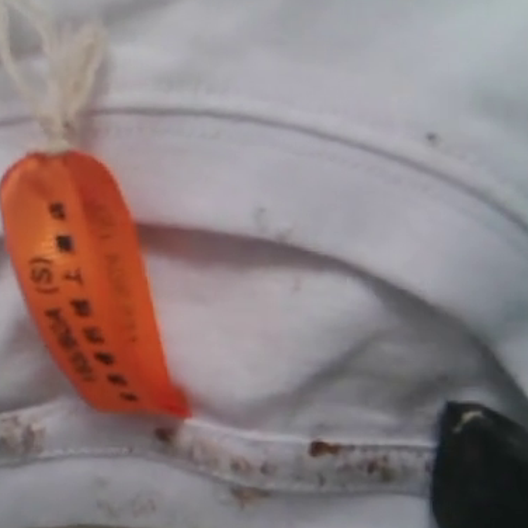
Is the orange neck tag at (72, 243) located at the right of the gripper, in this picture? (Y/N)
N
